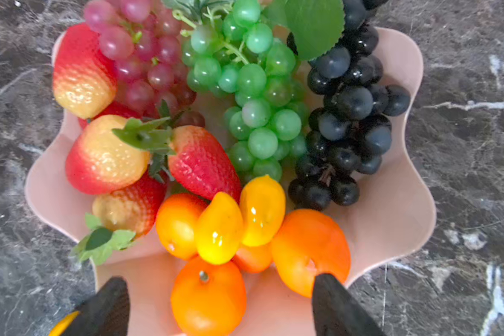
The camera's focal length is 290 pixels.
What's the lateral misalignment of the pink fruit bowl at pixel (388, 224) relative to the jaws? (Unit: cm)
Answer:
right: 9.8
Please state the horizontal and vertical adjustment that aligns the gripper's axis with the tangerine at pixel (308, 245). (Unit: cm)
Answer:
right: 4.9 and down: 3.7
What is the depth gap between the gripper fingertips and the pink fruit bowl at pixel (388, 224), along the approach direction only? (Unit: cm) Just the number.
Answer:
6.2
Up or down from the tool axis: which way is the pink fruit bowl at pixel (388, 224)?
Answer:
down
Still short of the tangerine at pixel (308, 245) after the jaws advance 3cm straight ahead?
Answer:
Yes
